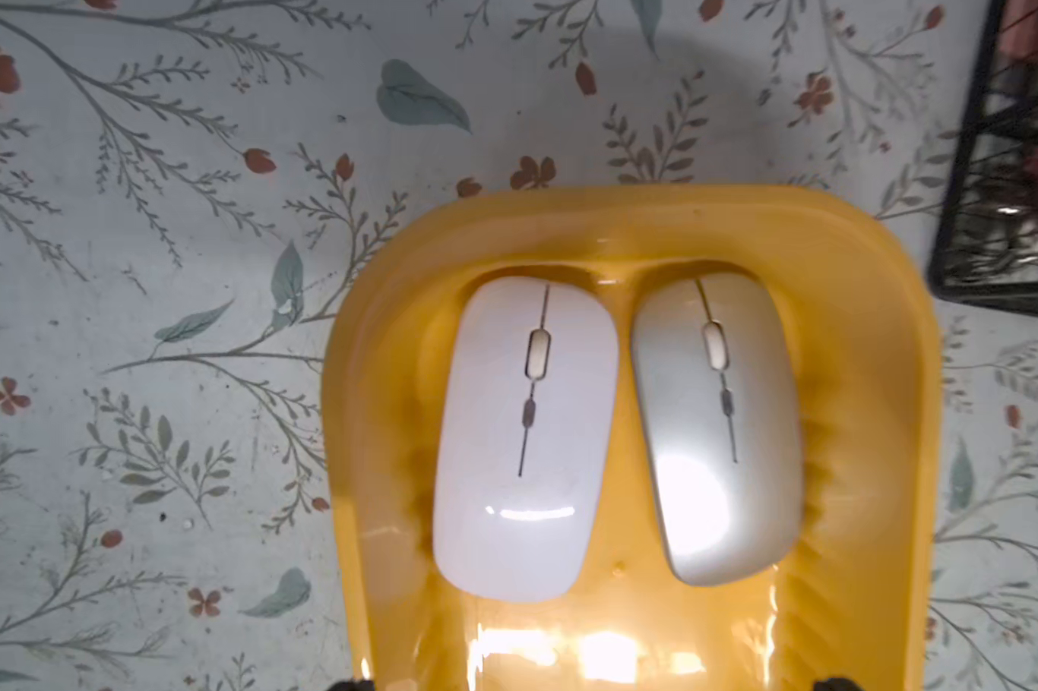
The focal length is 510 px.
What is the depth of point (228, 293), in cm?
18.0
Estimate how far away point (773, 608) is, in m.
0.21
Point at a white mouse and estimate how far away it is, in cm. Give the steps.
Position in the image: (532, 373)
Endpoints: (500, 599), (547, 281)
Size in pixels = sqrt((547 - 500)**2 + (599 - 281)**2) = 321 px
True size ~ 9.2 cm
Distance from the camera = focal length * true size / size in pixels = 510 * 9.2 / 321 = 14.6 cm
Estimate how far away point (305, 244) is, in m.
0.18
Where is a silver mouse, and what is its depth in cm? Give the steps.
Position in the image: (709, 348)
Endpoints: (698, 277), (747, 575)
Size in pixels = sqrt((747 - 698)**2 + (575 - 277)**2) = 302 px
True size ~ 9.7 cm
Distance from the camera = focal length * true size / size in pixels = 510 * 9.7 / 302 = 16.4 cm
